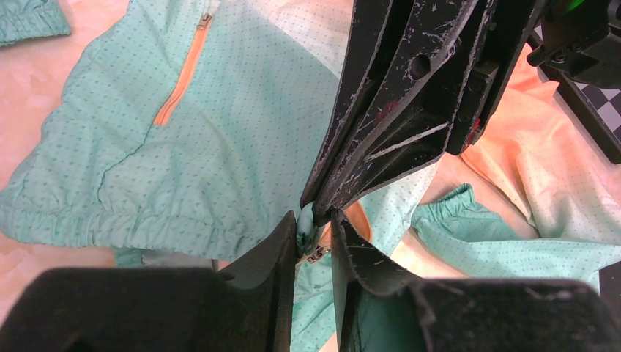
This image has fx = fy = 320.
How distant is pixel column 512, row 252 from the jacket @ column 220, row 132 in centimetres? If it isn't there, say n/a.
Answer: It's about 29.7 cm.
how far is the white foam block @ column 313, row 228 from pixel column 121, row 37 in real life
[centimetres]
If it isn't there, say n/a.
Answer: n/a
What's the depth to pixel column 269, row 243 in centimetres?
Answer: Looks like 10.3 cm.
